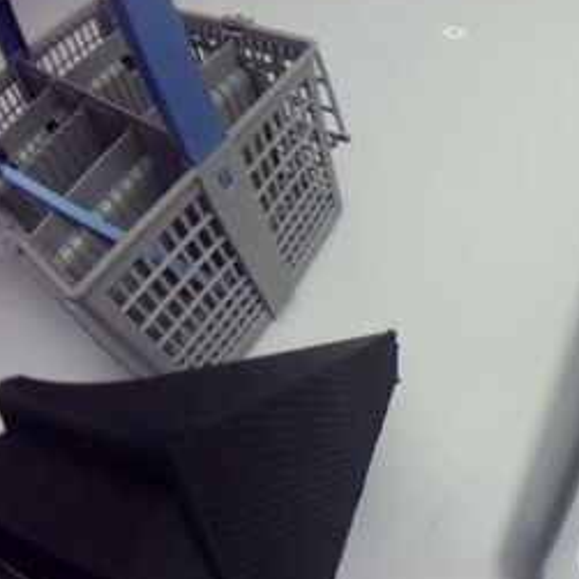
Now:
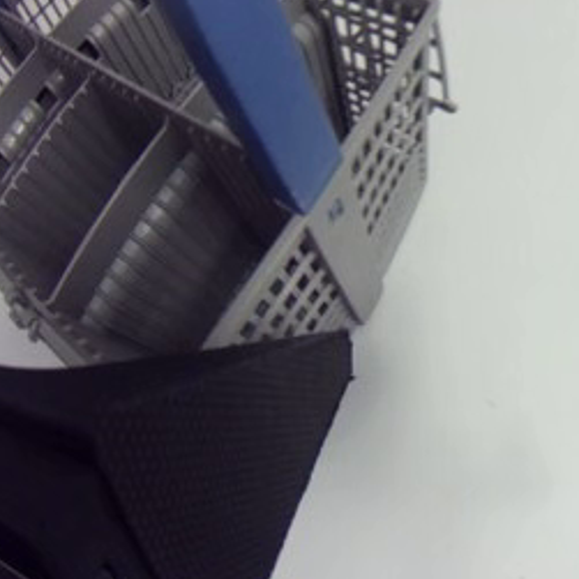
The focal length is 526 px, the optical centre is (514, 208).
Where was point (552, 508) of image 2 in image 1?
[462, 463]
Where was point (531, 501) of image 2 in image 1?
[442, 455]
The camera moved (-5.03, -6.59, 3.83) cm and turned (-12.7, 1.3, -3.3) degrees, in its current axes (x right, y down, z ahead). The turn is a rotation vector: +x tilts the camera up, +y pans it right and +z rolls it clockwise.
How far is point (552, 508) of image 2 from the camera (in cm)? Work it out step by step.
In image 1: (462, 463)
Lens distortion: too large to triangulate
Depth ≈ 19.9 cm
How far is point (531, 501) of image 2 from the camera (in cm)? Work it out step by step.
In image 1: (442, 455)
Lens distortion: too large to triangulate
Depth ≈ 20.0 cm
